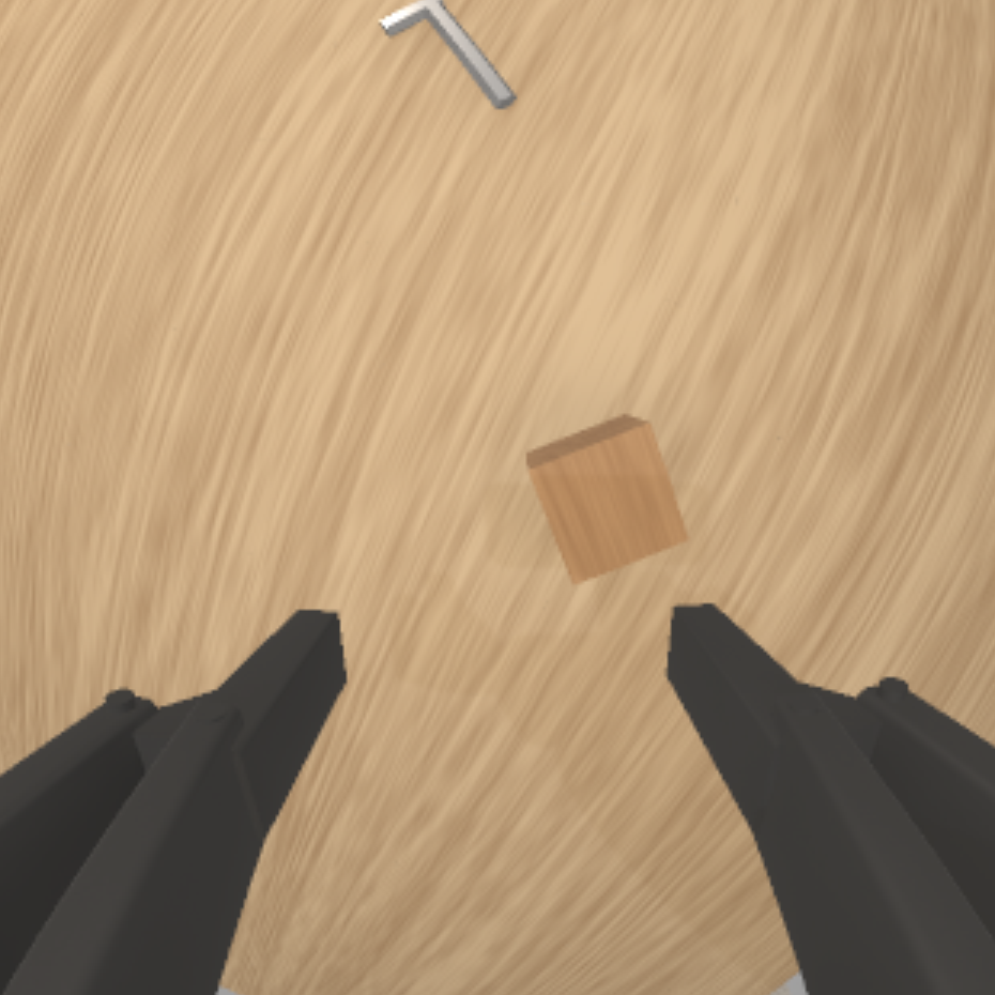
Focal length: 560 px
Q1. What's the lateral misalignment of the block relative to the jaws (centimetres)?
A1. right by 3.0 centimeters

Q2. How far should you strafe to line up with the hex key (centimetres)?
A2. left by 1.7 centimeters

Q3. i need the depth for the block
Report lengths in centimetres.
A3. about 16.1 centimeters

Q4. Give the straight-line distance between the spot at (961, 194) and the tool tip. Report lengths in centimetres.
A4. about 27.2 centimeters

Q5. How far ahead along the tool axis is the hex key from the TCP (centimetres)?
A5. about 8.8 centimeters

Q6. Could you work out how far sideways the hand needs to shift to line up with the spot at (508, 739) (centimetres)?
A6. right by 0.2 centimeters

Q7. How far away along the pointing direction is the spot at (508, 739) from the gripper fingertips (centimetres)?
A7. about 10.2 centimeters

